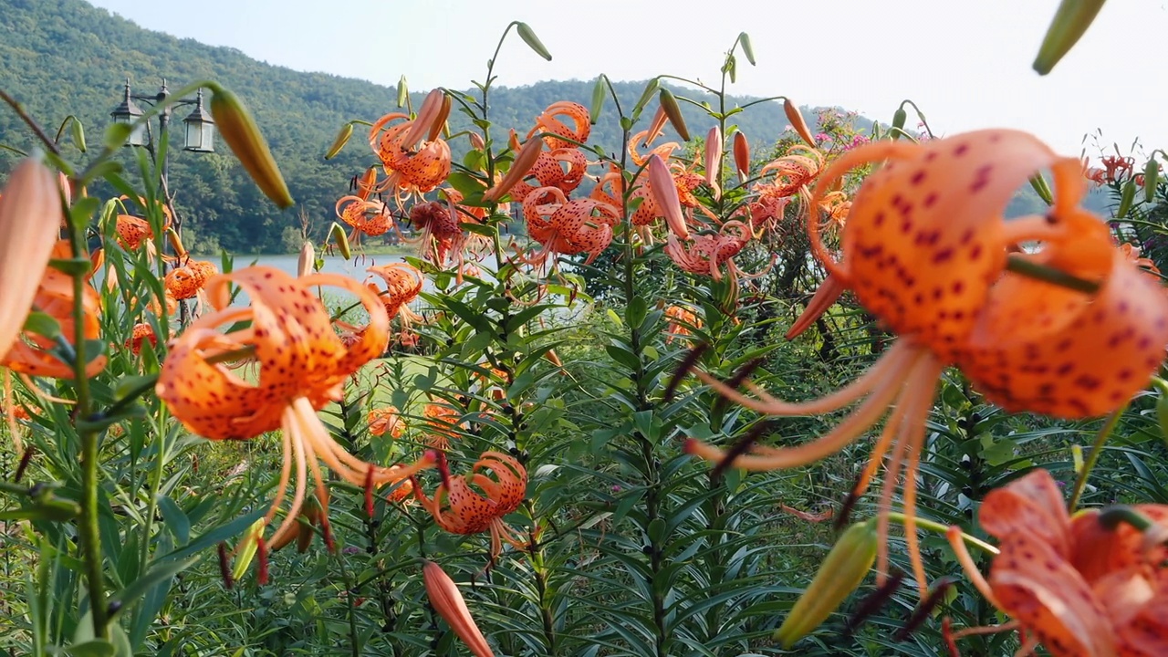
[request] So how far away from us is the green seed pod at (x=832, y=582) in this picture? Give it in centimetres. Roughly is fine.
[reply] 41 cm
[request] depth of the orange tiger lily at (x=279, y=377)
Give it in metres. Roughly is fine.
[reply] 0.46 m
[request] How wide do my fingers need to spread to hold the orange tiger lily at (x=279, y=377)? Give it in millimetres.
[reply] 91 mm
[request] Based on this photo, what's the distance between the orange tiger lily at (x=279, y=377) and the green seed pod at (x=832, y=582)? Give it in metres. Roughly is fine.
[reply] 0.23 m
